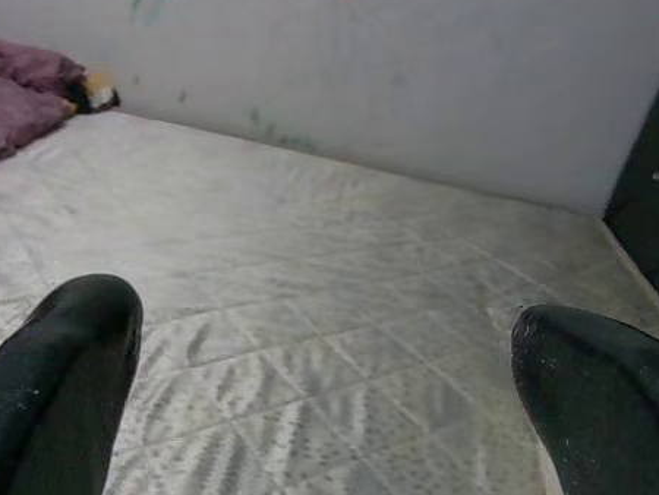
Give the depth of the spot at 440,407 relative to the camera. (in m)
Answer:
~0.702 m
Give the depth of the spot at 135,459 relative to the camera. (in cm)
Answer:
~54.1 cm
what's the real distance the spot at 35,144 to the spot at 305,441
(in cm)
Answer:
~88.9 cm
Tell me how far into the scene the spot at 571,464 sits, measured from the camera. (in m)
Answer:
~0.086 m
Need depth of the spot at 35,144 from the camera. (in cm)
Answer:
~116.2 cm
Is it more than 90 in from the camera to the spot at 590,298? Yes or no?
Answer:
no
